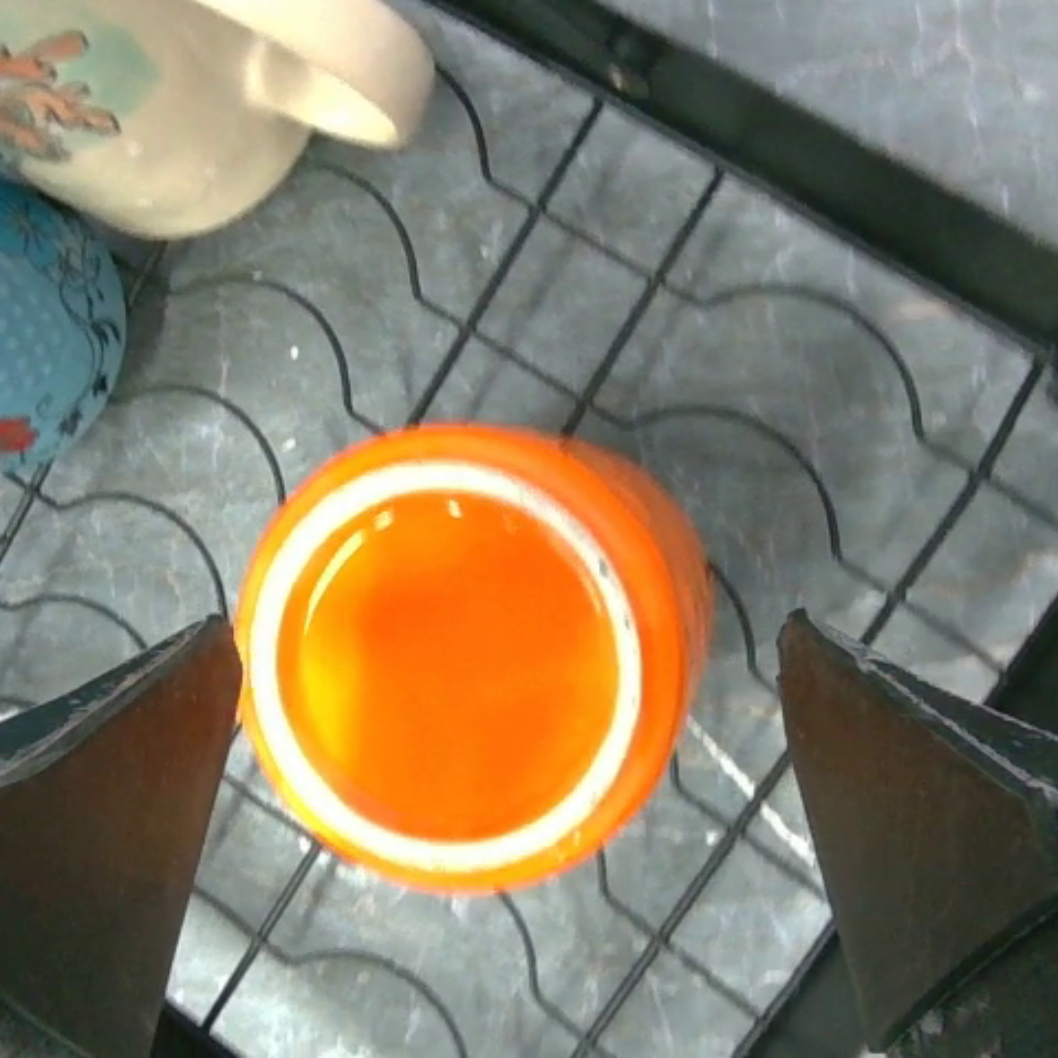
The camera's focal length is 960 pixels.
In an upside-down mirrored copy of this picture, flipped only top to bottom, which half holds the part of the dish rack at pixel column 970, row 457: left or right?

right

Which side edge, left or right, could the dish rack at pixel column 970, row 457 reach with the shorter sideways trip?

right

